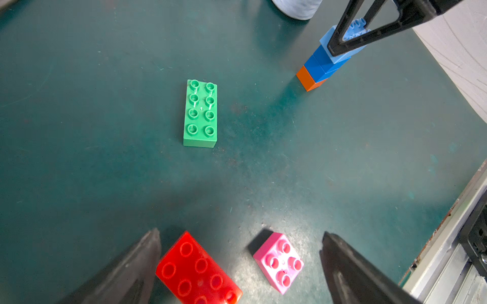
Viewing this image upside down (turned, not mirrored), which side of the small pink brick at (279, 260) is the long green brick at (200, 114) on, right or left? right
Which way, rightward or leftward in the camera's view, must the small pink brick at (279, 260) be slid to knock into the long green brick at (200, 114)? leftward
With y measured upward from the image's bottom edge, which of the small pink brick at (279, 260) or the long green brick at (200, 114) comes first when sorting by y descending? the long green brick
